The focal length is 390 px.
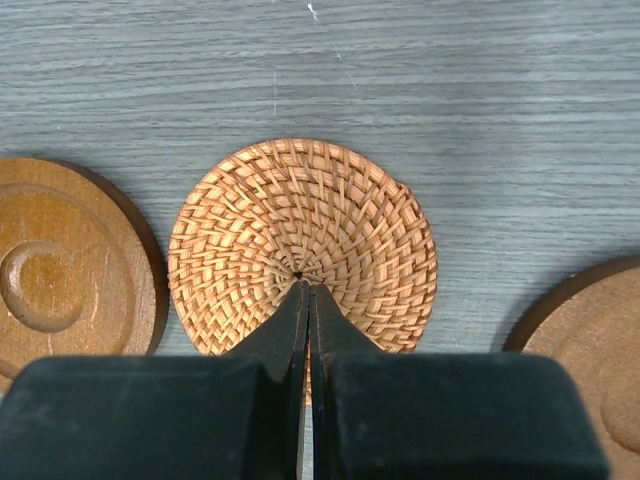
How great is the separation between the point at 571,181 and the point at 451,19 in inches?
2.78

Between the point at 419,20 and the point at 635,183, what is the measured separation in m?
0.094

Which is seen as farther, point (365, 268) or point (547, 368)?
point (365, 268)

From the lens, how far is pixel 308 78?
144 millimetres

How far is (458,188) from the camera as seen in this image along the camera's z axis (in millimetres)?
144

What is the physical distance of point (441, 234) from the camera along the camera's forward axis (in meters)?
0.147

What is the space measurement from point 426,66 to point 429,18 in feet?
0.052

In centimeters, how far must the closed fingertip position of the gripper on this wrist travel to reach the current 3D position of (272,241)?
2.4

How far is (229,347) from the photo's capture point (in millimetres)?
160

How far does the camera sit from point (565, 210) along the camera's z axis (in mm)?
140

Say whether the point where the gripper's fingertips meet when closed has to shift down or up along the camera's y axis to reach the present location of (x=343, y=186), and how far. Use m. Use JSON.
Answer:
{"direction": "up", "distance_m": 0.039}

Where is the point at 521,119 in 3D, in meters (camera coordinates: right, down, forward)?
(0.073, -0.044, 0.137)

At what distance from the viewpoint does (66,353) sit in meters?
0.169

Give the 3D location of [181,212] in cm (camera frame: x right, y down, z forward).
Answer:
(-5.2, -1.3, 15.4)

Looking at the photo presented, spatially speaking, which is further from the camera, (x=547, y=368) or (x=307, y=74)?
(x=307, y=74)

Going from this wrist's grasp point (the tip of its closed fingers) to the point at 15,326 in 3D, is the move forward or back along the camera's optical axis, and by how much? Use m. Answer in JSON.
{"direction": "forward", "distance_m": 0.022}

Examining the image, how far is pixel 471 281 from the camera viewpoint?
149 millimetres

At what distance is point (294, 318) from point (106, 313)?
4.01 inches

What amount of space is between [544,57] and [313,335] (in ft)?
0.400

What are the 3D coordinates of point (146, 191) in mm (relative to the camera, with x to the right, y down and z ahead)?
(-69, -22, 160)

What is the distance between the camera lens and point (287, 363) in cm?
7.4

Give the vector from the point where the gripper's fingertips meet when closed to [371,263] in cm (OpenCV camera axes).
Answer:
(2.3, -1.1, -0.2)

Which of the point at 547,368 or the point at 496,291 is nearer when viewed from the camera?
the point at 547,368

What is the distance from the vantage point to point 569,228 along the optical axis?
14.1 cm

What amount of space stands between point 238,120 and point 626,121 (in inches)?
5.38
